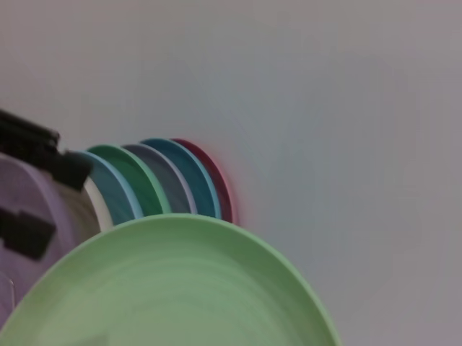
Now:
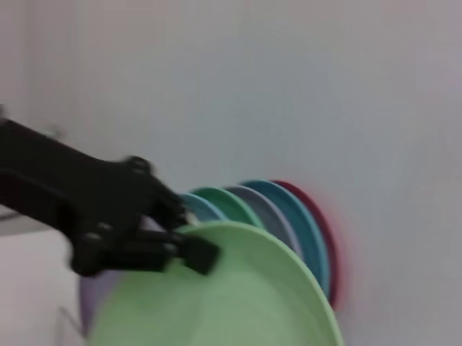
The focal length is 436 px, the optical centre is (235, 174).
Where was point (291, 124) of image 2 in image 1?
[185, 79]
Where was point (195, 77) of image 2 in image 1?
[88, 30]
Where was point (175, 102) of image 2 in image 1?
[69, 56]
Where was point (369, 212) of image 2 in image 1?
[257, 162]
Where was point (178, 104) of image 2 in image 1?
[72, 59]
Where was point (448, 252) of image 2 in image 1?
[321, 195]
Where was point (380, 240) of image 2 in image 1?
[266, 188]
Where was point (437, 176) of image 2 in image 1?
[312, 128]
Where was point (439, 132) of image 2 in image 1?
[314, 86]
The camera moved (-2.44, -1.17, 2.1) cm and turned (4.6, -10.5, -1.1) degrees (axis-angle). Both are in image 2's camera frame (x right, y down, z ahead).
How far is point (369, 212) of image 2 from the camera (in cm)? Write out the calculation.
In image 1: (257, 162)
Lens distortion: small
Without the rotation = (257, 162) rotated by (-4.6, 10.5, 1.1) degrees = (339, 198)
Parallax in x = 339 - 369 = -30 px
Pixels from centre = 339 - 235 = 104 px
Depth = (focal length * move right - pixels from centre * move ahead) / parallax = (436 * (-2.44) - 104 * 2.1) / (-30) = (-1063.84 - 218.4) / (-30) = -1282.24 / (-30) = 42.7 cm
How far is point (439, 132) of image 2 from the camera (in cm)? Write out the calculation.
In image 1: (314, 86)
Lens distortion: small
Without the rotation = (314, 86) rotated by (-4.6, 10.5, 1.1) degrees = (400, 121)
Parallax in x = 400 - 439 = -39 px
Pixels from centre = 400 - 235 = 165 px
Depth = (focal length * move right - pixels from centre * move ahead) / parallax = (436 * (-2.44) - 165 * 2.1) / (-39) = (-1063.84 - 346.5) / (-39) = -1410.34 / (-39) = 36.2 cm
